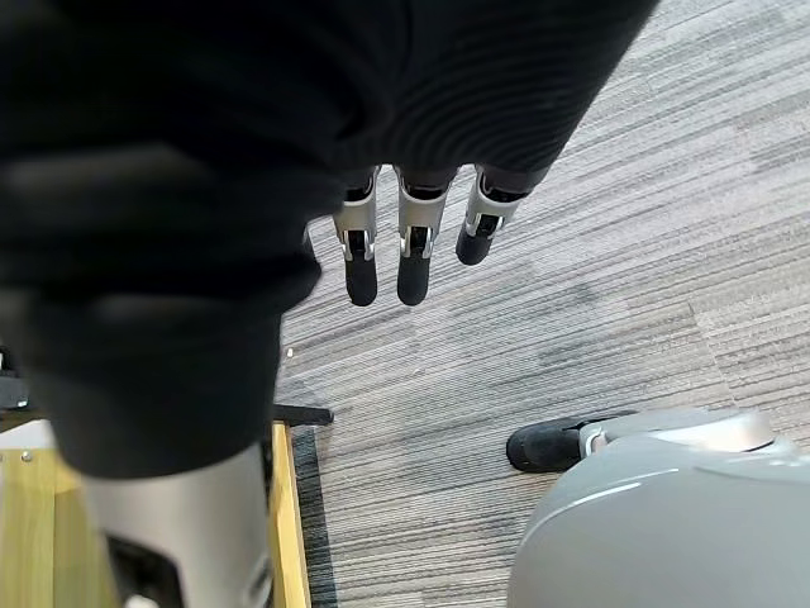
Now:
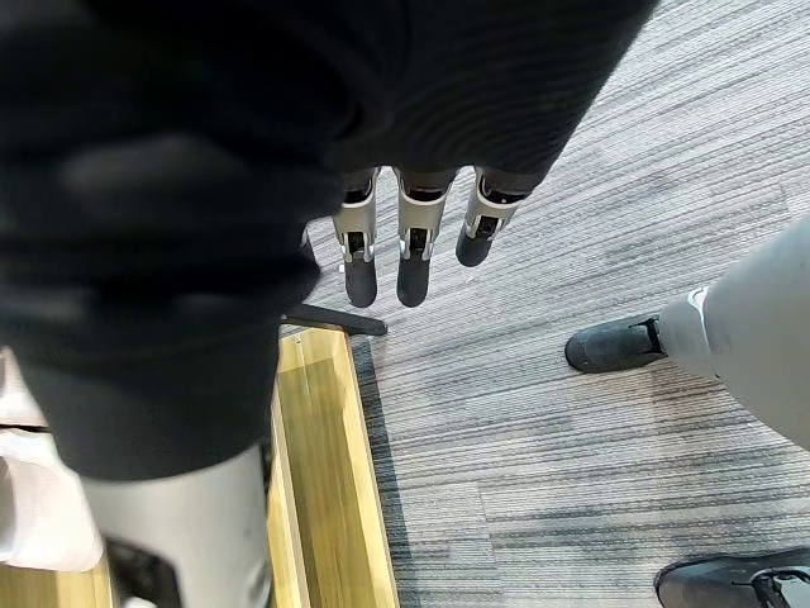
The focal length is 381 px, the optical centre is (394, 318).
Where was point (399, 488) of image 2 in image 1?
[338, 599]
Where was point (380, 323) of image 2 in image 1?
[325, 412]
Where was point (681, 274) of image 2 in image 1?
[607, 378]
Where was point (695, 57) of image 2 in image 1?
[609, 188]
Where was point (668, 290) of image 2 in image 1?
[597, 393]
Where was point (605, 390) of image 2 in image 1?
[545, 491]
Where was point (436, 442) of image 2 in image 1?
[379, 545]
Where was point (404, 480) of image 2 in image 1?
[344, 590]
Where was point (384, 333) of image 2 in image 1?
[329, 422]
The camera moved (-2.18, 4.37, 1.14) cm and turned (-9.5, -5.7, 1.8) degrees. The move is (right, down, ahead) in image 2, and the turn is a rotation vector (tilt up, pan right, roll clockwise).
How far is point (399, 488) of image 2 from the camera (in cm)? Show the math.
Match in image 1: (338, 599)
Lens distortion: small
Corrected for the turn = (338, 599) rotated by (9.5, 5.7, -1.8) degrees = (387, 510)
Parallax in y = 510 - 488 = 22 px
Pixels from centre = 510 - 318 = 192 px
Depth = (focal length * move down - pixels from centre * move ahead) / parallax = (381 * 4.37 - 192 * 1.14) / 22 = (1664.97 - 218.88) / 22 = 1446.09 / 22 = 65.7 cm
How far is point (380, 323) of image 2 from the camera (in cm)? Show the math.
Match in image 1: (325, 412)
Lens distortion: small
Corrected for the turn = (325, 412) rotated by (9.5, 5.7, -1.8) degrees = (367, 348)
Parallax in y = 348 - 323 = 25 px
Pixels from centre = 348 - 318 = 30 px
Depth = (focal length * move down - pixels from centre * move ahead) / parallax = (381 * 4.37 - 30 * 1.14) / 25 = (1664.97 - 34.2) / 25 = 1630.77 / 25 = 65.2 cm
